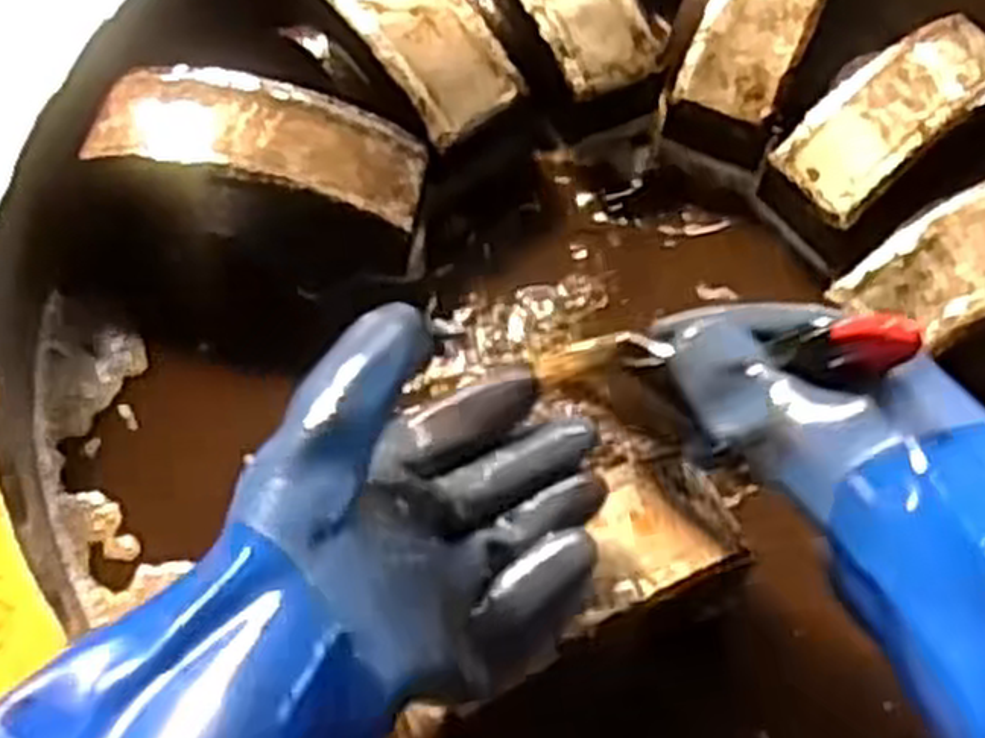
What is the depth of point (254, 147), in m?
0.55
